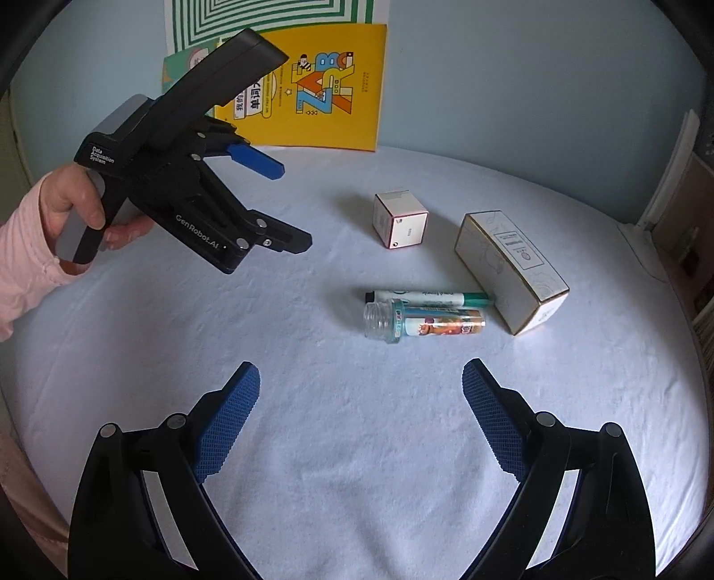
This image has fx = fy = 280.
Where along the depth axis is the spot at pixel (304, 505), counting from the camera? about 5.0 in
Distance from camera: which is greater, the colourful label seen at (424, 321) or the small white cube box seen at (400, 220)? the small white cube box
The small white cube box seen at (400, 220) to the long white box seen at (512, 270), how far? about 4.3 in
Could you check if the yellow book seen at (312, 84) is closer to the camera than 25 in? True or false? true
Now determine: the spot at pixel (277, 467) or the long white box seen at (512, 270), which is farther from the camera? the long white box seen at (512, 270)
What's the camera's distance to the spot at pixel (256, 328)? about 8.1 in
the green marker seen at (428, 296) further than 20 in from cam
True or false? false
What is the distance between the camera and the spot at pixel (308, 477)? about 5.5 in
